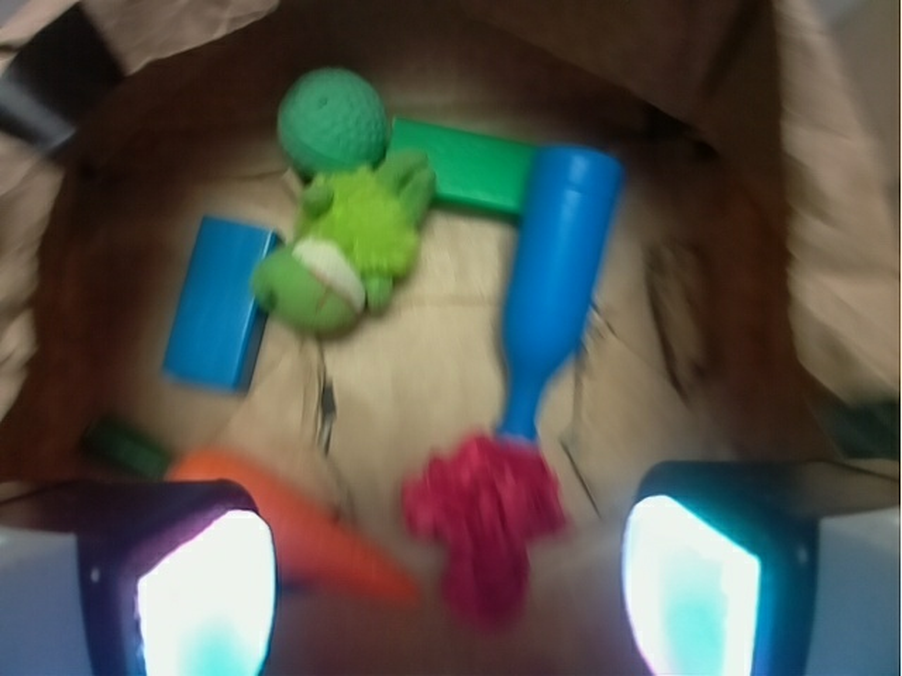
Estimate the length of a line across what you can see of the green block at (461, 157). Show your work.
True size ≈ 3.0 cm
Endpoints: (451, 206), (467, 131)
Apparent size = sqrt((467 - 451)^2 + (206 - 131)^2) = 77 px
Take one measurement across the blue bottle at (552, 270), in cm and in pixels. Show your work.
True size ≈ 10.7 cm
Endpoints: (511, 436), (583, 149)
Apparent size = sqrt((583 - 511)^2 + (436 - 149)^2) = 296 px
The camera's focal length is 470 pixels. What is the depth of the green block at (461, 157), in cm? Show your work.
Distance from the camera = focal length * true size / apparent size = 470 * 3.0 / 77 = 18.3 cm
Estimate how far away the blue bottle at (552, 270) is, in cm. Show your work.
Distance from the camera = focal length * true size / apparent size = 470 * 10.7 / 296 = 17.0 cm
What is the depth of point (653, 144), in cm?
19.2
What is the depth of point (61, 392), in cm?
16.9
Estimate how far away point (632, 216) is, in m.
0.19
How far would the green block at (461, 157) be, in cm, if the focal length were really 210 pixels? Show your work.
Distance from the camera = focal length * true size / apparent size = 210 * 3.0 / 77 = 8.2 cm
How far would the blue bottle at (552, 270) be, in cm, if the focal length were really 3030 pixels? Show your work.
Distance from the camera = focal length * true size / apparent size = 3030 * 10.7 / 296 = 109.5 cm
